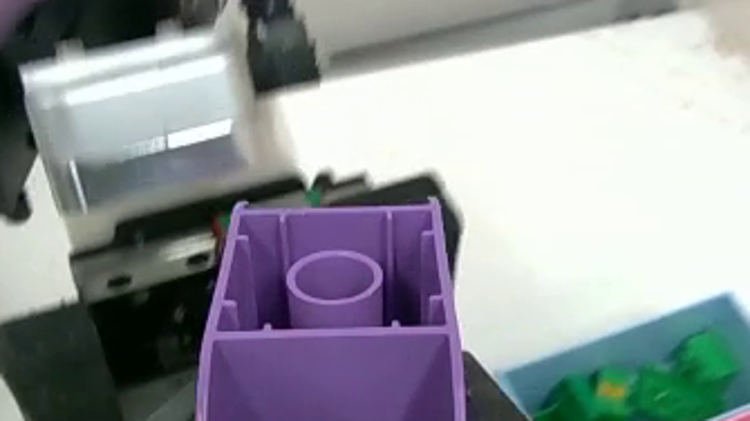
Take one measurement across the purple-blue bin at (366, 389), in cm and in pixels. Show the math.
True size ≈ 3.2 cm
Edge pixels: (197, 393), (461, 387)
Size in the image = sqrt((461 - 197)^2 + (393 - 387)^2) = 264 px
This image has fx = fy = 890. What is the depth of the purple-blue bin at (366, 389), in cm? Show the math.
Distance from the camera = focal length * true size / size in the image = 890 * 3.2 / 264 = 10.8 cm
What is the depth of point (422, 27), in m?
0.886
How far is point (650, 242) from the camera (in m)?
0.665
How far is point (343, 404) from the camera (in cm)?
11.1
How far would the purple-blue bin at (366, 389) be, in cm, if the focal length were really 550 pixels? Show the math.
Distance from the camera = focal length * true size / size in the image = 550 * 3.2 / 264 = 6.7 cm
